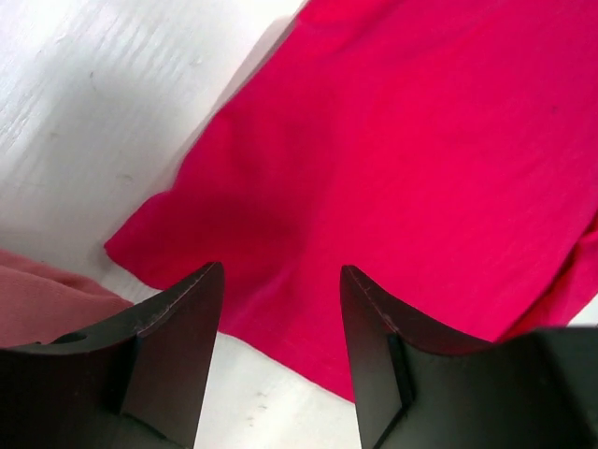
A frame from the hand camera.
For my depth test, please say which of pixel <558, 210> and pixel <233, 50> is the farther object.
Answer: pixel <558, 210>
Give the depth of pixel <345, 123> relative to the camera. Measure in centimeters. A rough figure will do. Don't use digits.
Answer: eighteen centimetres
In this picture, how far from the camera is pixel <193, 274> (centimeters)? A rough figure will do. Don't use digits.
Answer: thirteen centimetres
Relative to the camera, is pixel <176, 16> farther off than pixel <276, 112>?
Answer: no
